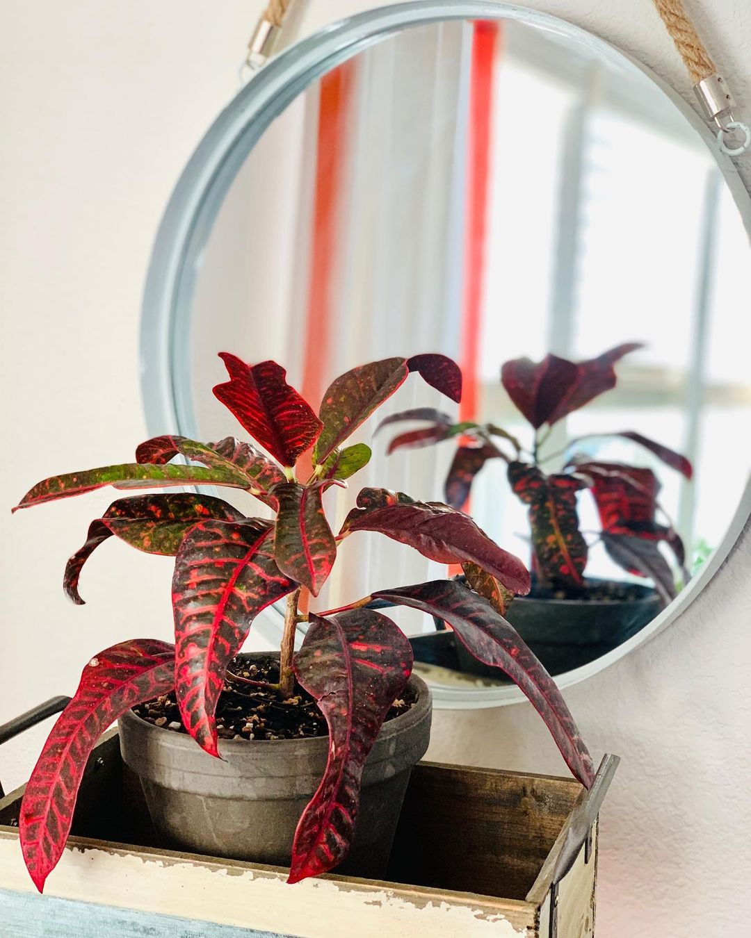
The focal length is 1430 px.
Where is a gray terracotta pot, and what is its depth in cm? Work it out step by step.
Pixel: (268, 788)
Endpoints: (144, 791), (407, 782)
Span in the image = √((407 − 144)² + (791 − 782)²) = 263 px
Real span ≈ 13.5 cm
Distance = focal length × real span ÷ span in the image = 1430 × 13.5 ÷ 263 = 73.4 cm
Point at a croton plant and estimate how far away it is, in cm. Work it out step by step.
Pixel: (271, 574)
Endpoints: (23, 804), (459, 396)
Span in the image = √((459 − 23)² + (804 − 396)²) = 597 px
Real span ≈ 30.2 cm
Distance = focal length × real span ÷ span in the image = 1430 × 30.2 ÷ 597 = 72.3 cm
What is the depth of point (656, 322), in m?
0.900
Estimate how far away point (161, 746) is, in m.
0.735
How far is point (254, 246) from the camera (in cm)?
104.5
